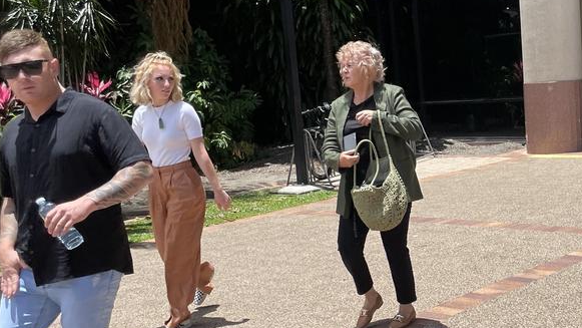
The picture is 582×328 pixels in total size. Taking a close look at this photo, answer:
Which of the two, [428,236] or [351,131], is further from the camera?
[428,236]

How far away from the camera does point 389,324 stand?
5383mm

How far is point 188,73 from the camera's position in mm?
16170

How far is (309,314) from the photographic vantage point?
5.71 metres

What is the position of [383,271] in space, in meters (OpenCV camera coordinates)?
(0.75, 0.87, 6.83)

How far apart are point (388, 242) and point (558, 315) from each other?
1.16 m

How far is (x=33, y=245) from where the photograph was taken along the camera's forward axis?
3.41 meters

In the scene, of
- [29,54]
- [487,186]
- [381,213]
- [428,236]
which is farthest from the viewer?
[487,186]

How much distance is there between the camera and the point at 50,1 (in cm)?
1199

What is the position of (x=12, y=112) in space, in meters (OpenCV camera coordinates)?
(-3.76, -0.69, 11.30)

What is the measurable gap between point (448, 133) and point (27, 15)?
1000 cm

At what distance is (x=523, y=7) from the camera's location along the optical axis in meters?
13.8

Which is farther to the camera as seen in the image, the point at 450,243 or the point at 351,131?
the point at 450,243

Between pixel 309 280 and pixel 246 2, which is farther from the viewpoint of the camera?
pixel 246 2

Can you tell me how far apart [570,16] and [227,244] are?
781cm

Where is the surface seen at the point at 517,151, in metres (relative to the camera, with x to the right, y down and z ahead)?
(3.99, -0.21, 14.88)

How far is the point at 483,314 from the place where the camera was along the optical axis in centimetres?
536

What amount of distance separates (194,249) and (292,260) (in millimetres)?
2031

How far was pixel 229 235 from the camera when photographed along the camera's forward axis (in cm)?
923

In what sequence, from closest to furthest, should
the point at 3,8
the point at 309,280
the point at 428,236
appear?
the point at 309,280, the point at 428,236, the point at 3,8

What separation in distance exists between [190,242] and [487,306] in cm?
201

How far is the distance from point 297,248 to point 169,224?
2.72 metres

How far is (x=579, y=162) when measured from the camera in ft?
41.0
